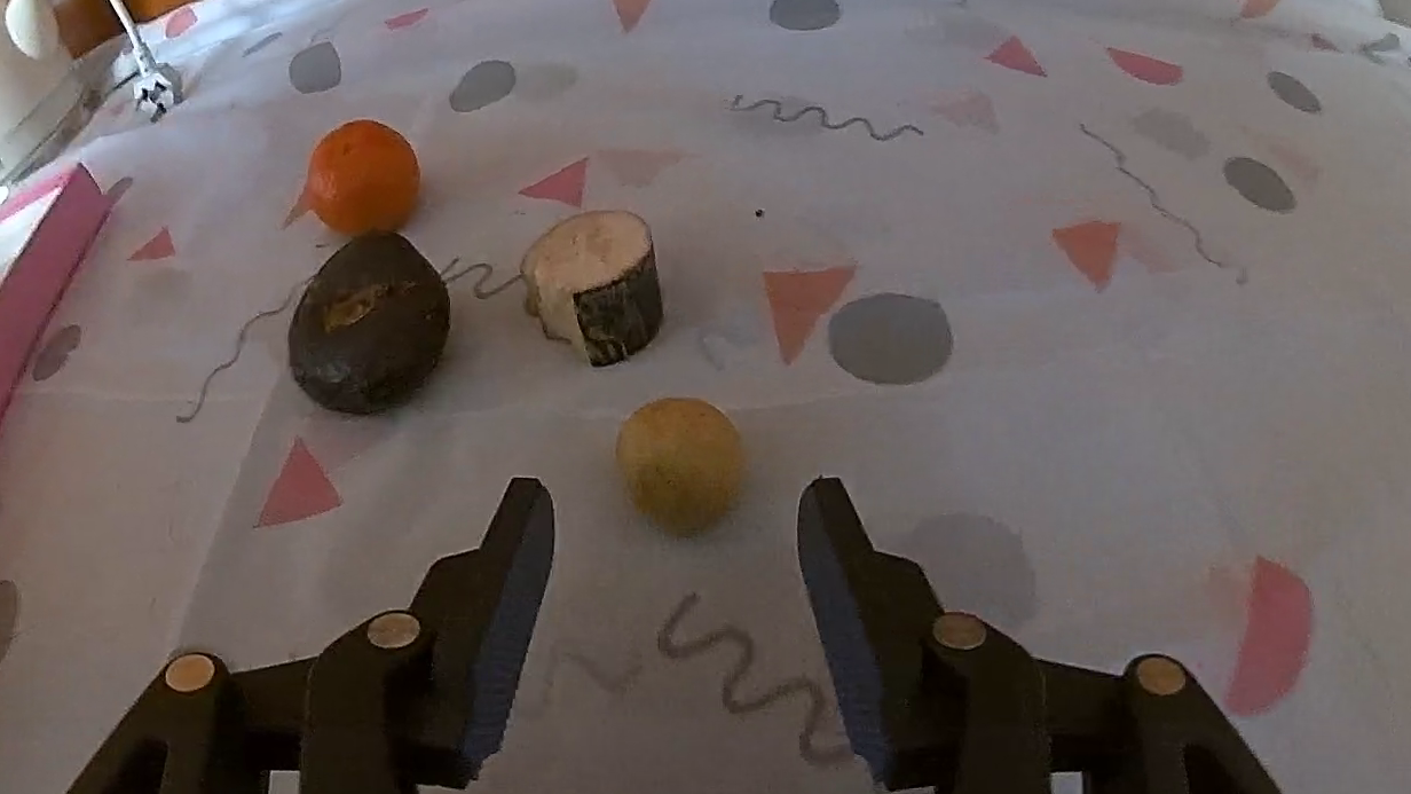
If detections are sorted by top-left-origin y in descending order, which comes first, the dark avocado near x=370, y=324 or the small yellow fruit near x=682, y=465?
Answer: The small yellow fruit
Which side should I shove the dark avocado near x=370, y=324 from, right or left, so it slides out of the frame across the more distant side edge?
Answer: Left
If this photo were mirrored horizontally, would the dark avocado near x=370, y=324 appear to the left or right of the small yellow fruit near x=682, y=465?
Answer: Right
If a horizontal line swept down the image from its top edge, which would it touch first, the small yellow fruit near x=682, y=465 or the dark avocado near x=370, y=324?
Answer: The dark avocado
